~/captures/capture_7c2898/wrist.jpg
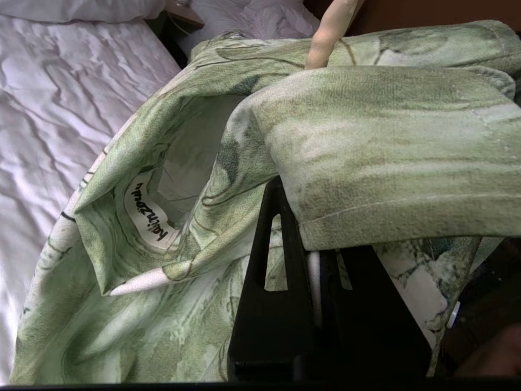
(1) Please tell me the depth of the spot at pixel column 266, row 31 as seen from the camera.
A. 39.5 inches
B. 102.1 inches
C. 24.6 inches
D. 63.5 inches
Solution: D.
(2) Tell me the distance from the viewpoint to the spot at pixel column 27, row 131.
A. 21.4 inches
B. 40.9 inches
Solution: A.
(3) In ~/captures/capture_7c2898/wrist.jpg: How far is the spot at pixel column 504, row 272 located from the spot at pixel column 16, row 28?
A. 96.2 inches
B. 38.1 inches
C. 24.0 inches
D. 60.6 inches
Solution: D.
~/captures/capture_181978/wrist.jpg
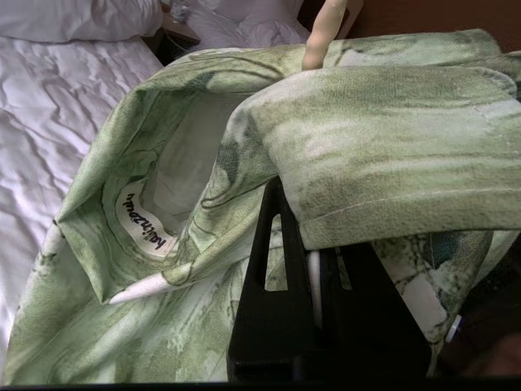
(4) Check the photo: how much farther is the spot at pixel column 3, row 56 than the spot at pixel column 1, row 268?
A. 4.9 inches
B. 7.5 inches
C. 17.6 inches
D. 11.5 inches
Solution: D.
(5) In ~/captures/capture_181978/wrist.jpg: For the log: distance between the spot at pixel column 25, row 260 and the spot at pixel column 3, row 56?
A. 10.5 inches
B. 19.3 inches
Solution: B.
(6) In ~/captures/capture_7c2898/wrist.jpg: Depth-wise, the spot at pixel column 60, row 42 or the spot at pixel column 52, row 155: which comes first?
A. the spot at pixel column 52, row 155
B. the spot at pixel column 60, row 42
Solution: A.
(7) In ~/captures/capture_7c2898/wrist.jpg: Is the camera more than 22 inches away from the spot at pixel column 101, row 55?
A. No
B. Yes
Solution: B.
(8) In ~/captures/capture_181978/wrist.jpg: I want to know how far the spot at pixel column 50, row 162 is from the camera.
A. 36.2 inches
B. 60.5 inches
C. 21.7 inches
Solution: C.
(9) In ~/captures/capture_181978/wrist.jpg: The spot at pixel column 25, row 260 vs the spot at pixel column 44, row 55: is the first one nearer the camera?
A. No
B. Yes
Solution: B.
